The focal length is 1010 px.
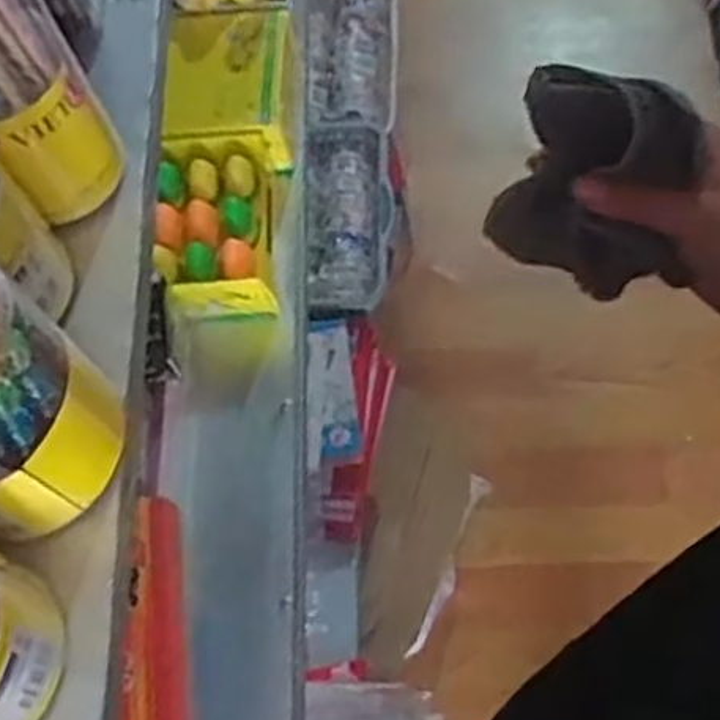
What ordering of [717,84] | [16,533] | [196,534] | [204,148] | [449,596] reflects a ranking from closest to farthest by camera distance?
[16,533] → [196,534] → [204,148] → [449,596] → [717,84]

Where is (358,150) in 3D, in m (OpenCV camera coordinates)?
(0.000, -0.263, 1.295)

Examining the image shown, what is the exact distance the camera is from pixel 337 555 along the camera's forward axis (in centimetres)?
113.4

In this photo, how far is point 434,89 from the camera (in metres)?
1.907

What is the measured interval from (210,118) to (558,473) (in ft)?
2.566

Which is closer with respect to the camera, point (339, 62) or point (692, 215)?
point (692, 215)

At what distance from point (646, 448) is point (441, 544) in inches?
13.40

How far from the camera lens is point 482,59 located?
1.829 metres

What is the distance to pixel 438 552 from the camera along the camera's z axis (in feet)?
4.304

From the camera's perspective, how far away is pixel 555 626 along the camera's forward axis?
1343 mm

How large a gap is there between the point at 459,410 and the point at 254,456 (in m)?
0.690

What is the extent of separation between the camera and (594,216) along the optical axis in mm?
451

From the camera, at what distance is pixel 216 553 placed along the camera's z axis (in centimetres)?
74.2

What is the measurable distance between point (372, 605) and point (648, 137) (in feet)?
2.829

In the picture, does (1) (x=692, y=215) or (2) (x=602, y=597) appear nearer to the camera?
(1) (x=692, y=215)

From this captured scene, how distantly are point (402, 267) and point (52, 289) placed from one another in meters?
1.172

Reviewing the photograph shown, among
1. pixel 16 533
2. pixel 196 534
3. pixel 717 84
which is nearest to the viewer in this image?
pixel 16 533

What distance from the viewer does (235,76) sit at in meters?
0.875

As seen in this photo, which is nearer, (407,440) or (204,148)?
(204,148)

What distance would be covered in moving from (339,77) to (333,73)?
1.3 centimetres

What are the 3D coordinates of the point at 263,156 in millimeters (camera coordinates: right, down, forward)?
(-80, -171, 872)

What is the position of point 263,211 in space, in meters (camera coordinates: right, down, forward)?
(-0.079, -0.123, 0.862)

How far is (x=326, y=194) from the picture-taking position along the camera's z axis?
1264mm
